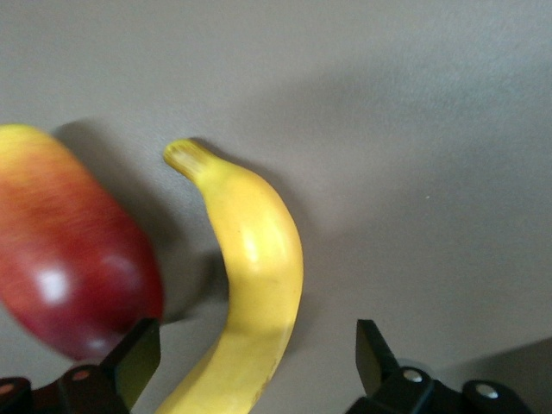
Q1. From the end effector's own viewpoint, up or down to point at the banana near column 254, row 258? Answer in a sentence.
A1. In the camera picture, the jaws need to travel toward the banana near column 254, row 258 by going up.

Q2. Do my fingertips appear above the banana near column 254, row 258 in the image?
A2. No.

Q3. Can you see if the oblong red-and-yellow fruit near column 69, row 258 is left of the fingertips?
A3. Yes

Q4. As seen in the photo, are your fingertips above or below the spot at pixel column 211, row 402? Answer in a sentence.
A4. The fingertips appear above the spot at pixel column 211, row 402 in the photo.

